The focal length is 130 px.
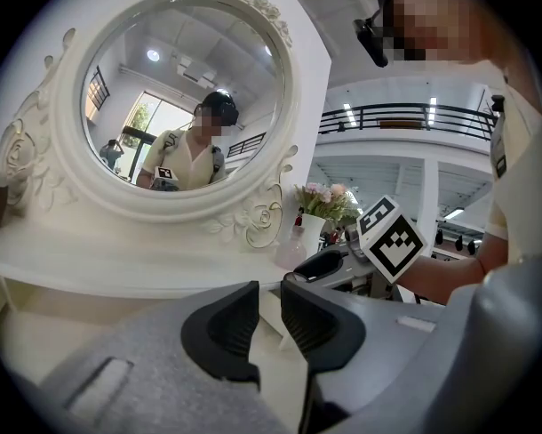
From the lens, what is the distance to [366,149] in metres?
1.841

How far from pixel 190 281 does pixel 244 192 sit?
194 millimetres

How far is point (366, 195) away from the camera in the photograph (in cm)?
330.6

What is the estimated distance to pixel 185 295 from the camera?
13.2 centimetres

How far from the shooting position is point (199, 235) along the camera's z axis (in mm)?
242

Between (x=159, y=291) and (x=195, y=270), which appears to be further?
(x=195, y=270)

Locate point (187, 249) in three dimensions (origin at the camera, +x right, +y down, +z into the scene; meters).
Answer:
(-0.158, 0.062, 0.229)

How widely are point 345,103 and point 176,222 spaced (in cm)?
421.6

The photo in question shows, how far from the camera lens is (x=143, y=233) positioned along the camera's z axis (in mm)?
171

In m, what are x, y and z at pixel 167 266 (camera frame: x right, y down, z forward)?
(-0.151, 0.072, 0.161)

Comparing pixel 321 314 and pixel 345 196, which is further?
pixel 345 196

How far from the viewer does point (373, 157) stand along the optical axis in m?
1.818

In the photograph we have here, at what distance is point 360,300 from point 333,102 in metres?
4.233

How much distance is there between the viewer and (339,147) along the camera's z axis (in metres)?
2.206

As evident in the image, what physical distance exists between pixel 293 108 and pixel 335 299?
43.5 cm

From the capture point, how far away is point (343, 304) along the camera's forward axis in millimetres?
61

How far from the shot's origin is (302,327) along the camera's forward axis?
0.248 ft

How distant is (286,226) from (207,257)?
25.5 centimetres

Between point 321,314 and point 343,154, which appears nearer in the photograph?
point 321,314

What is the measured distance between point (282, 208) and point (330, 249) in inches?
7.96

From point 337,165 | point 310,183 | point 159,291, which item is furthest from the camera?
point 337,165

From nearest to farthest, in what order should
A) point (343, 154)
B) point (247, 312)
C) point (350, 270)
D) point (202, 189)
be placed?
point (247, 312) < point (350, 270) < point (202, 189) < point (343, 154)

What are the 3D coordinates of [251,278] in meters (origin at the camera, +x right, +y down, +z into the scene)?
(-0.034, 0.106, 0.216)
